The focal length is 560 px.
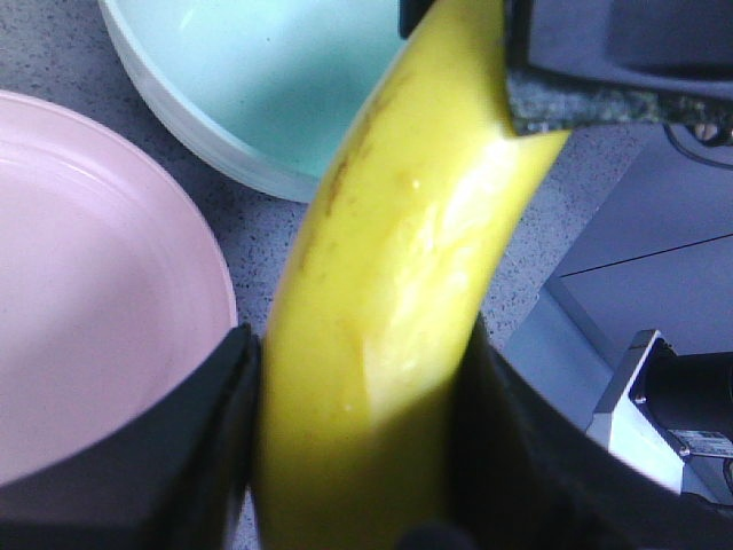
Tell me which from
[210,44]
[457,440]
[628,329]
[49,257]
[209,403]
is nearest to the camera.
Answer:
[209,403]

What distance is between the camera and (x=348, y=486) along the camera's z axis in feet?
0.326

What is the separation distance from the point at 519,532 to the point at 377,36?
296mm

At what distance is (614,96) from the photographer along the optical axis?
9.7 centimetres

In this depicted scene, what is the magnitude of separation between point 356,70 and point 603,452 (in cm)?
28.6

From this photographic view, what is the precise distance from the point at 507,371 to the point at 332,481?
3.7 centimetres

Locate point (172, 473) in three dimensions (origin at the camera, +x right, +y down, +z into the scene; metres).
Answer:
(-0.024, 0.027, 0.068)

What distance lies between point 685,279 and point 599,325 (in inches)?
11.58

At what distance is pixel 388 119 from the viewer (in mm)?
103

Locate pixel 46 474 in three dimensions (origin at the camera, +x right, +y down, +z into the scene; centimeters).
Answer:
(-3.8, 2.7, 6.7)

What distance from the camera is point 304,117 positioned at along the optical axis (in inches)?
12.28

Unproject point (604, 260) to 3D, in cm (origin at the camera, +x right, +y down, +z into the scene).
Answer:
(53.1, 2.5, 126.6)

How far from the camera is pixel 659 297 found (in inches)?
48.73

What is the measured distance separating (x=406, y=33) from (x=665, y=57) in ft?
0.206

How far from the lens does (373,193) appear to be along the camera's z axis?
0.100m

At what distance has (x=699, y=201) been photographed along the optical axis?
3.388 feet

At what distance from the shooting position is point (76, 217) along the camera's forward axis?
0.248 m

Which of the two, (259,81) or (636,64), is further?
(259,81)

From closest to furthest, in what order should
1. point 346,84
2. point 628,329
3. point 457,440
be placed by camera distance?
point 457,440, point 346,84, point 628,329

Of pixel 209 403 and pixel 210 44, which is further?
pixel 210 44

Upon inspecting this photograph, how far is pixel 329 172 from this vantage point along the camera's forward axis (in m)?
0.109

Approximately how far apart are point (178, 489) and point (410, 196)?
58 mm

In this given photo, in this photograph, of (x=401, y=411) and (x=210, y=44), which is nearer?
(x=401, y=411)
